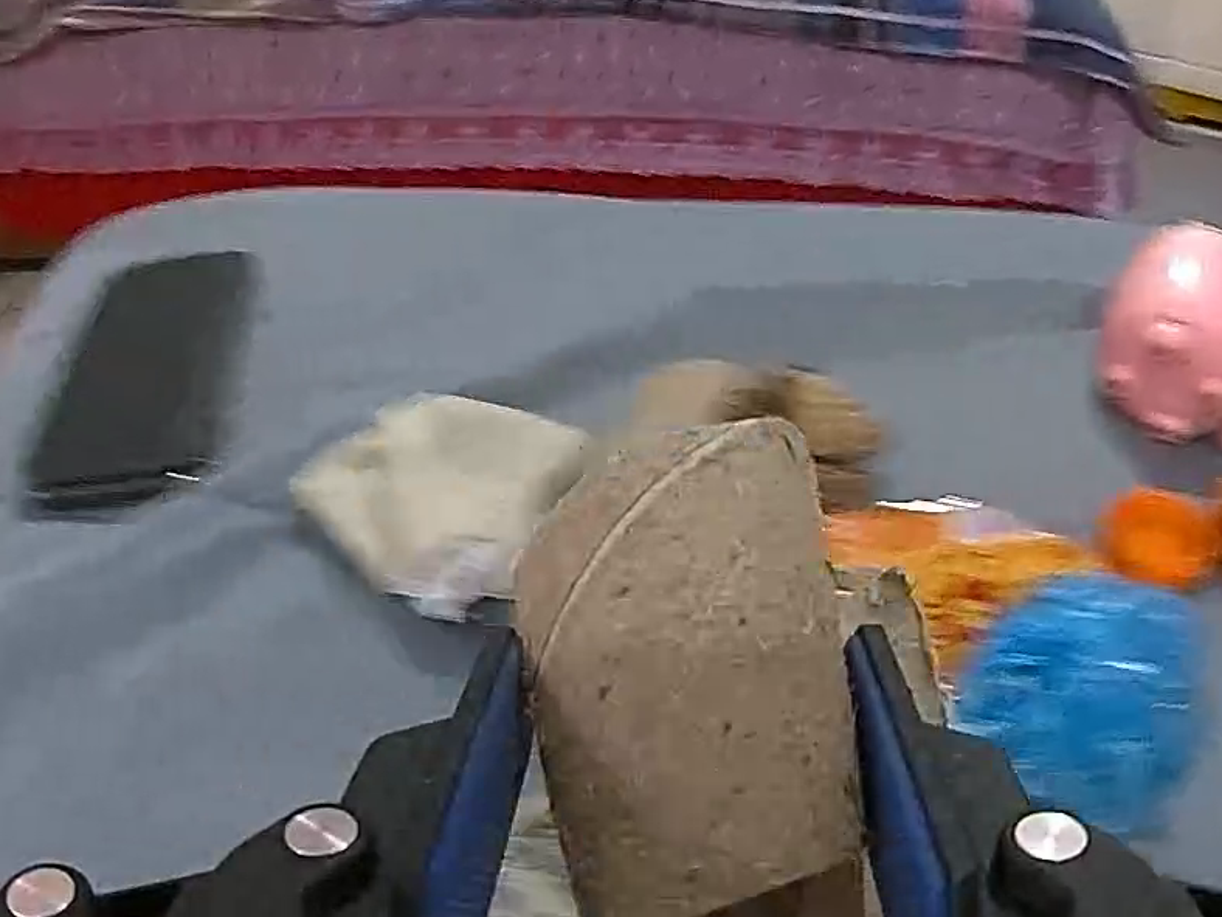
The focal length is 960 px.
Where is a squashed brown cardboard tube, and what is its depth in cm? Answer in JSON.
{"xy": [690, 689], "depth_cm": 9.9}
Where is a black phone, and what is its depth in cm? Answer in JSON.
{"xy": [140, 379], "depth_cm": 34.4}
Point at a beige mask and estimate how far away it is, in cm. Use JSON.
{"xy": [450, 503], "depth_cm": 28.7}
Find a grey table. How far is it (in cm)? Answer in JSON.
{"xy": [109, 705], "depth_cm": 23.9}
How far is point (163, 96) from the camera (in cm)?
118.0
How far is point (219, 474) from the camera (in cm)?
31.0
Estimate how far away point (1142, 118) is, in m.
1.138
